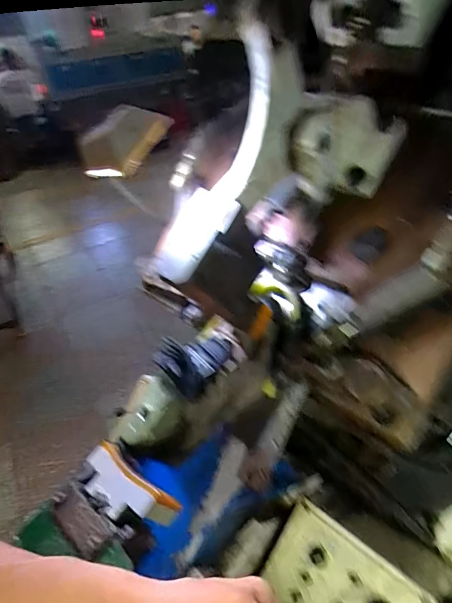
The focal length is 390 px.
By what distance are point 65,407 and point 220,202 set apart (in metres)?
1.915

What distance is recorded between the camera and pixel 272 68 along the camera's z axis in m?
0.348

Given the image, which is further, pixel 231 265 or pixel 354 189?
pixel 354 189

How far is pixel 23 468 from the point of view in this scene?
1.677 metres

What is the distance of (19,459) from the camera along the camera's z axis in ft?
5.553

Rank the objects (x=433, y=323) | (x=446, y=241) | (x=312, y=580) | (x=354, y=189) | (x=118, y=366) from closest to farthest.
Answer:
(x=446, y=241) → (x=433, y=323) → (x=354, y=189) → (x=312, y=580) → (x=118, y=366)

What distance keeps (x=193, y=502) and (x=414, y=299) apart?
0.510m

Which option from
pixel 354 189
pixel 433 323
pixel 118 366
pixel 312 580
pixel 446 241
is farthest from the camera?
pixel 118 366

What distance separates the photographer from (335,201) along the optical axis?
471 mm

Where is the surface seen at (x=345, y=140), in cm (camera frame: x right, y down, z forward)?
(13.9, -18.7, 45.3)

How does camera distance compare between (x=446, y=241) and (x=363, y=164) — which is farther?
(x=363, y=164)

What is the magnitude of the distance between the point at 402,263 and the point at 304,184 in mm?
143

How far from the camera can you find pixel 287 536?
2.120 ft

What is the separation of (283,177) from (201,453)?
0.493 metres

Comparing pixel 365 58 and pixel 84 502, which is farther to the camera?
pixel 365 58

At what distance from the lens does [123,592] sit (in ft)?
0.862

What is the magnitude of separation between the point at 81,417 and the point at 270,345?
5.437ft

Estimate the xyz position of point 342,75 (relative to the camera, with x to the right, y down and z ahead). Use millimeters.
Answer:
(141, -274, 475)

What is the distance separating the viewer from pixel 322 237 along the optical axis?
1.582ft

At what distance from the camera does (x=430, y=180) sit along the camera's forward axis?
1.393 feet

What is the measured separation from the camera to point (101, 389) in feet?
6.549

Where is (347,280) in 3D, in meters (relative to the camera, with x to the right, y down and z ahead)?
(0.148, -0.025, 0.476)

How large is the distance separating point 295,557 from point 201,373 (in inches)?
15.68
